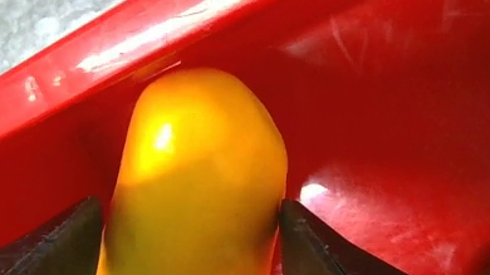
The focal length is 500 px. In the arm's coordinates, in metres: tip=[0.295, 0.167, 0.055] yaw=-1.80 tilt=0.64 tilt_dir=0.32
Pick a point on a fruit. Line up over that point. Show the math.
Fruit: pixel (194, 166)
Where the gripper would land: (187, 211)
Gap right in the image ≈ 0.010 m
Gap up in the image ≈ 0.023 m
Image right, in the arm's axes = (cos(yaw), sin(yaw)) = (cos(-1.80), sin(-1.80)) = (-0.227, -0.974)
Image up, in the arm's axes = (-sin(yaw), cos(yaw)) = (0.974, -0.227)
Move = gap right × image right + gap up × image up = 0.010 × (-0.227, -0.974) + 0.023 × (0.974, -0.227) = (0.020, -0.015) m
Target = tip + move = (0.295, 0.167) + (0.020, -0.015) = (0.315, 0.152) m
Length of the move = √(0.020² + (-0.015)²) = 0.025 m
Lined up to begin with (within 0.02 m)? 0.025 ≥ 0.02, so no
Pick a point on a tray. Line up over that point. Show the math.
Tray: pixel (171, 15)
Where the gripper would land: (187, 211)
Gap right in the image ≈ 0.011 m, after correcting for the viewing angle (in raw pixels, the point is left of the landing spot)
Gap up in the image ≈ 0.060 m
Image right, in the arm's axes = (cos(yaw), sin(yaw)) = (cos(-1.80), sin(-1.80)) = (-0.227, -0.974)
Image up, in the arm's axes = (-sin(yaw), cos(yaw)) = (0.974, -0.227)
Move = gap right × image right + gap up × image up = 0.011 × (-0.227, -0.974) + 0.060 × (0.974, -0.227) = (0.056, -0.024) m
Target = tip + move = (0.295, 0.167) + (0.056, -0.024) = (0.351, 0.143) m
Length of the move = √(0.056² + (-0.024)²) = 0.061 m
Lined up to begin with (within 0.02 m)? 0.061 ≥ 0.02, so no
